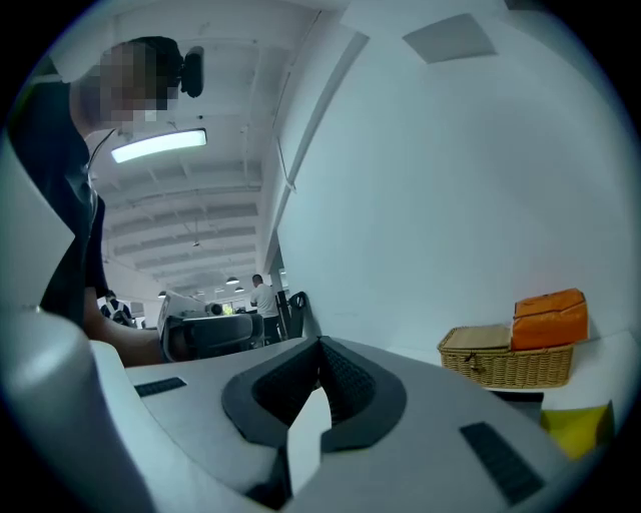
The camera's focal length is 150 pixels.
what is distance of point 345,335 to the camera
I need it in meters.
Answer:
Along the camera's viewing axis, point 345,335 is 0.928 m out.
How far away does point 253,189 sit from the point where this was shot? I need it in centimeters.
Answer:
From the lens, point 253,189 is about 273.0 cm away.
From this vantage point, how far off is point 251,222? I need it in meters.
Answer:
The distance from the camera to point 251,222 is 4.229 m.
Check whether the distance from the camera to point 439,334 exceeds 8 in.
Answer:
yes
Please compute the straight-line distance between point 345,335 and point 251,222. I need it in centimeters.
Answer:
The distance of point 345,335 from point 251,222 is about 428.3 cm.
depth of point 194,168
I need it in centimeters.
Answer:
The estimated depth of point 194,168 from the camera is 194.8 cm.
